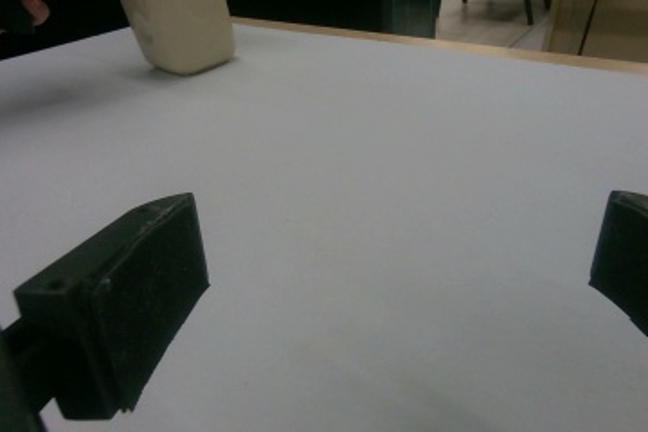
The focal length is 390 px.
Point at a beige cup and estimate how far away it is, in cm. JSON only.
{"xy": [180, 27], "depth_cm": 37.6}
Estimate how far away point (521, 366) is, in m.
0.141
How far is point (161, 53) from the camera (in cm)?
39.4
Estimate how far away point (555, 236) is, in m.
0.192
